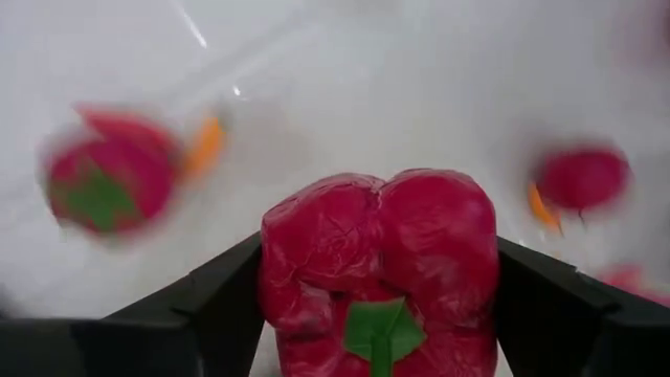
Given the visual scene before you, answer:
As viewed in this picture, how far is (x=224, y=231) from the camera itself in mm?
261

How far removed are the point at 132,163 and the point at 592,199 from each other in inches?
13.39

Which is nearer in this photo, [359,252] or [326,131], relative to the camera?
[359,252]

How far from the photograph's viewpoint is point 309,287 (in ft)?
0.258

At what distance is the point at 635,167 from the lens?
362 mm

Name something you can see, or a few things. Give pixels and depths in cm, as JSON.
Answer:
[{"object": "lumpy magenta-red pepper", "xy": [379, 261], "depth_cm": 7.6}]

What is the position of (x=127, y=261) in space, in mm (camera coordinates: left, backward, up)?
(154, -247, -51)

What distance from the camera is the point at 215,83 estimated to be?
237 mm

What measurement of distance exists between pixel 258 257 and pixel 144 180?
0.446 feet

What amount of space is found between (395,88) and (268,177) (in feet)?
0.404

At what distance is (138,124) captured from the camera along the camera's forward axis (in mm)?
228

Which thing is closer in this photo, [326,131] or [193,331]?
[193,331]

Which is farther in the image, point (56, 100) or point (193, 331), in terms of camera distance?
point (56, 100)

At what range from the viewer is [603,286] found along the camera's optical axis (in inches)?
2.65

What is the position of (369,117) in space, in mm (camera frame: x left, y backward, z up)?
(-25, -272, 60)

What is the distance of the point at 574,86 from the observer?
1.044ft

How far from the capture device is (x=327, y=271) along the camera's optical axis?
0.075 m

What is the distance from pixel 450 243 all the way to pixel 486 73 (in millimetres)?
267
